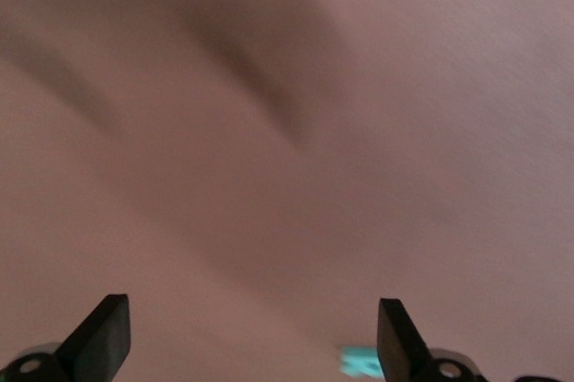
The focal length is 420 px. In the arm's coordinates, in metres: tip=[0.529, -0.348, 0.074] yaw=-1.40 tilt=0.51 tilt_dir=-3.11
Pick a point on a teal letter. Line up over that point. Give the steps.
Teal letter: at (362, 361)
Spot straight below the gripper: (272, 190)
Gap right in the image ~ 0.063 m
Gap up in the image ~ -0.162 m
Image right, in the arm's axes = (cos(yaw), sin(yaw)) = (cos(-1.40), sin(-1.40)) = (0.170, -0.985)
Image up, in the arm's axes = (-sin(yaw), cos(yaw)) = (0.985, 0.170)
Move = gap right * image right + gap up * image up = 0.063 * (0.170, -0.985) + (-0.162) * (0.985, 0.170) = (-0.149, -0.090) m
New position = tip + move = (0.529, -0.348) + (-0.149, -0.090) = (0.380, -0.438) m
Length of the move = sqrt((-0.149)**2 + (-0.090)**2) = 0.174 m
Already lined up (within 0.02 m)? 0.174 >= 0.02, so no
